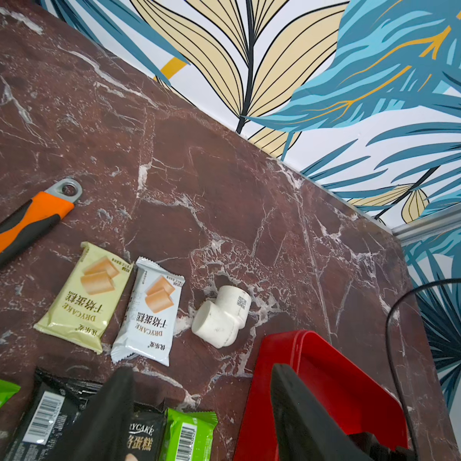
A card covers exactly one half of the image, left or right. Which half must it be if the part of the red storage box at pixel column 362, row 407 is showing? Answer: left
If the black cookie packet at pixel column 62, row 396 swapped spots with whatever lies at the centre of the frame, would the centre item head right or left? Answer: left
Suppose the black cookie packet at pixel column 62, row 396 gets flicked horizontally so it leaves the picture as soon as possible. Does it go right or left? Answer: left
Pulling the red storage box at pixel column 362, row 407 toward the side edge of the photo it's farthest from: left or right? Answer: left
